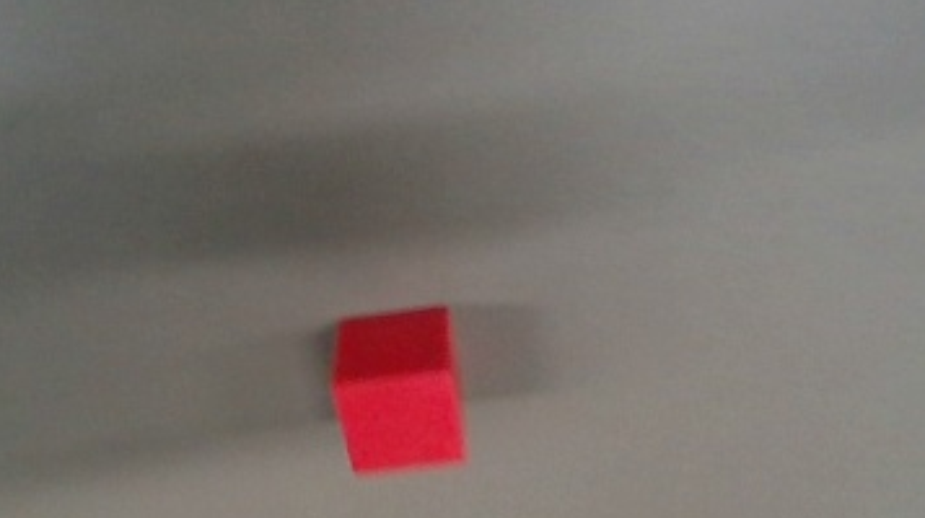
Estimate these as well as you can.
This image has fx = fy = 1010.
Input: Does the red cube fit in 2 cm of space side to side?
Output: no
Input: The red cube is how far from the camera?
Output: 29.9 cm
